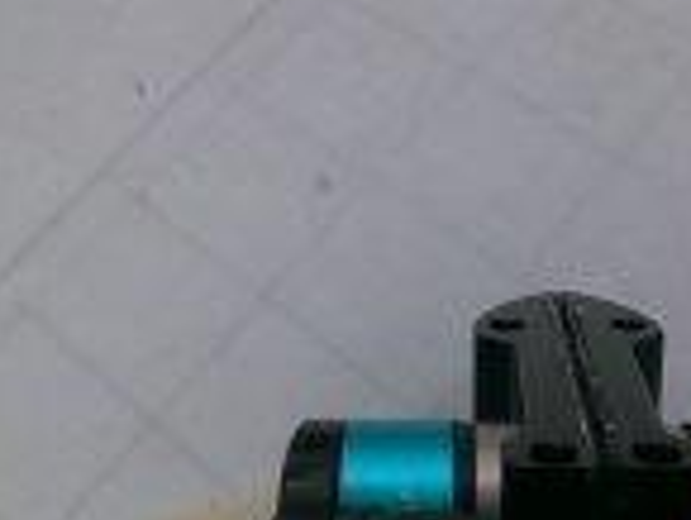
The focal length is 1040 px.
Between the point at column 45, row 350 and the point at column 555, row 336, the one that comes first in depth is the point at column 555, row 336.
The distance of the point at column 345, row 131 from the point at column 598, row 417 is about 0.067 meters.
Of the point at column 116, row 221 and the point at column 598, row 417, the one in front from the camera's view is the point at column 598, row 417.
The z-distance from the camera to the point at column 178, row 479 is 0.118 meters.
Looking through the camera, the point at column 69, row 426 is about 0.124 meters away.
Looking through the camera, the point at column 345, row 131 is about 0.135 meters away.
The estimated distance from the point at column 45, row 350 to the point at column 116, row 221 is 0.019 meters.
